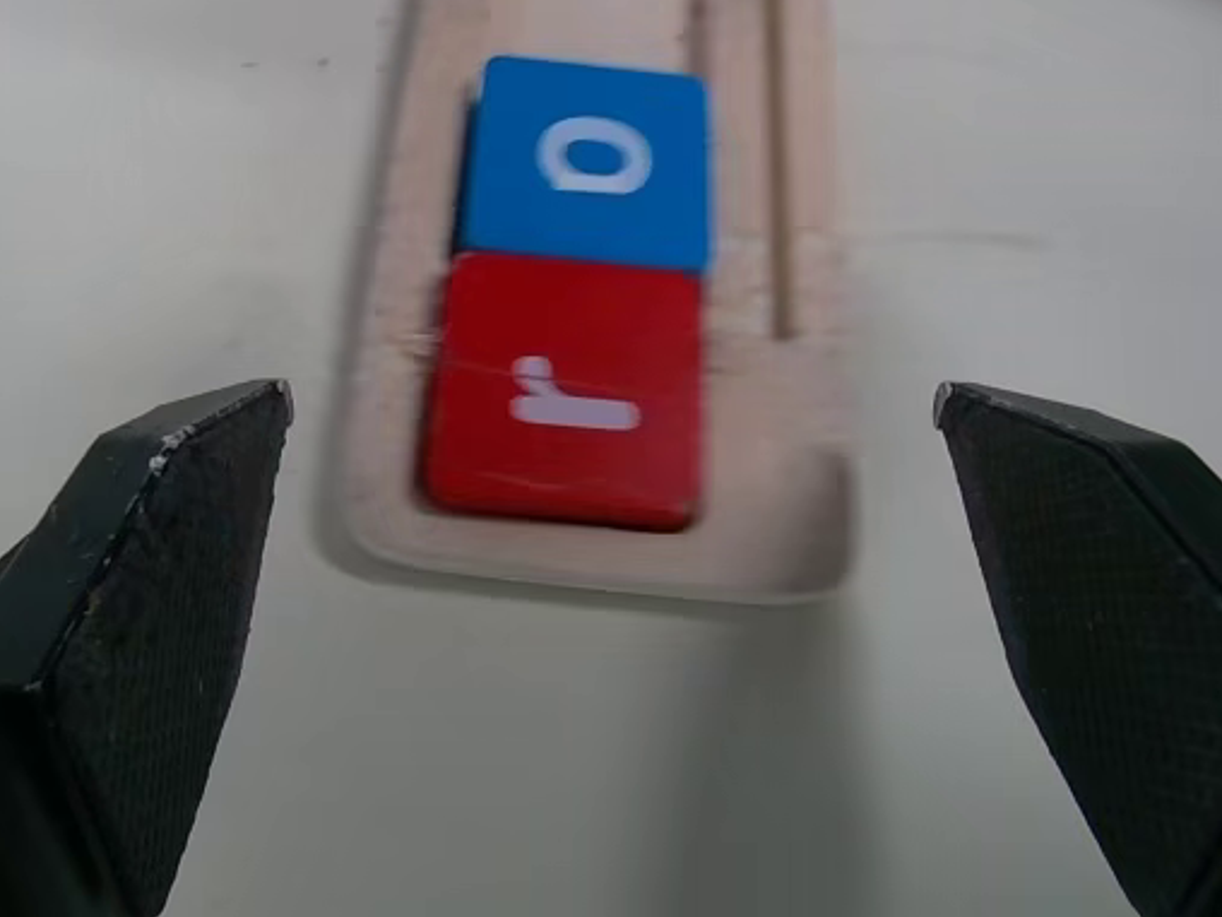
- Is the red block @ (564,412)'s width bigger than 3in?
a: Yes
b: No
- b
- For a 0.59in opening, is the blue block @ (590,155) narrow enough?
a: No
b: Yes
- a
